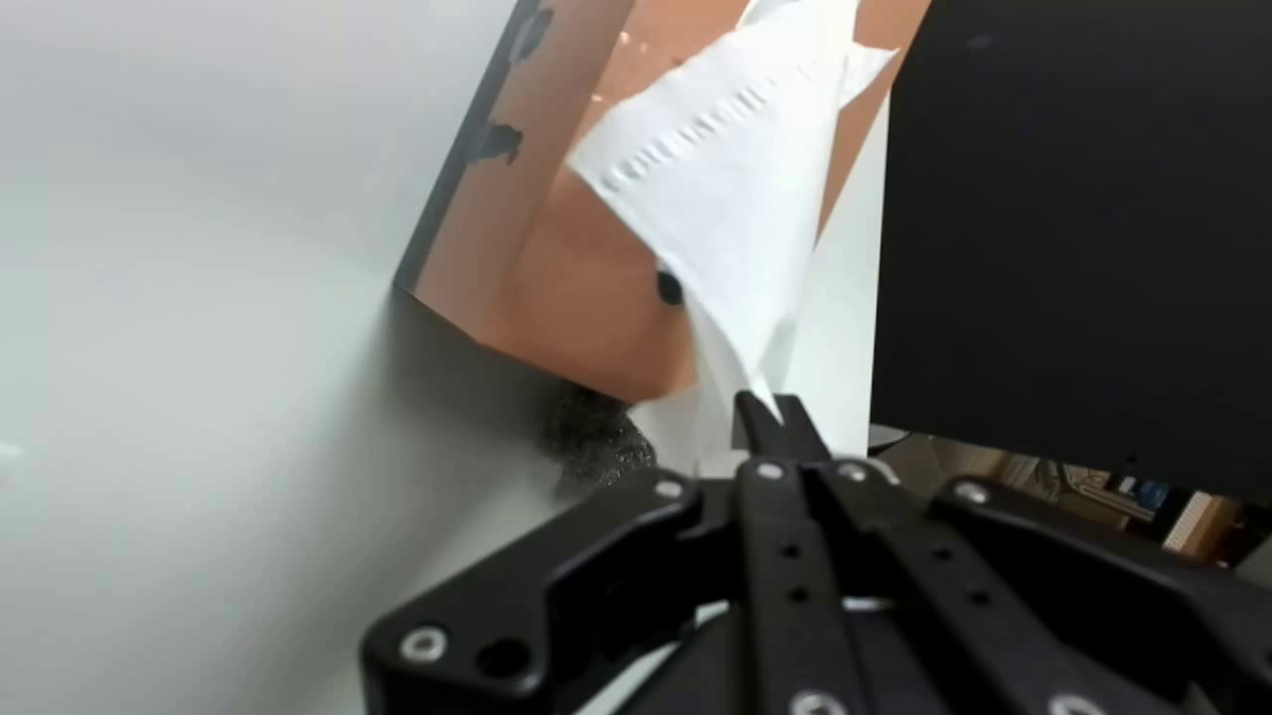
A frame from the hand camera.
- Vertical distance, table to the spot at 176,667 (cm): 0.0
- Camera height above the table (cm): 32.4
